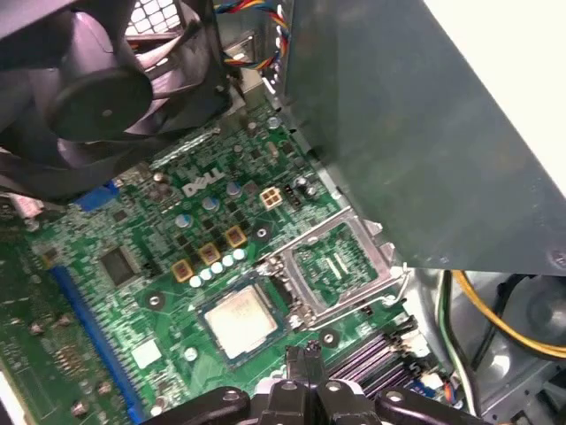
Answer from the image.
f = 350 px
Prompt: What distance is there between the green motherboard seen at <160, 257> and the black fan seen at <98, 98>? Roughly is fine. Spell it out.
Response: five inches

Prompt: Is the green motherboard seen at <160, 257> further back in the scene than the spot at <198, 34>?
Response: yep

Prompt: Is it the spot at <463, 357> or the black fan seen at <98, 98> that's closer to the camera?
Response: the black fan seen at <98, 98>

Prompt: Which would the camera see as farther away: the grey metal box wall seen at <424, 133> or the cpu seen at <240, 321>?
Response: the cpu

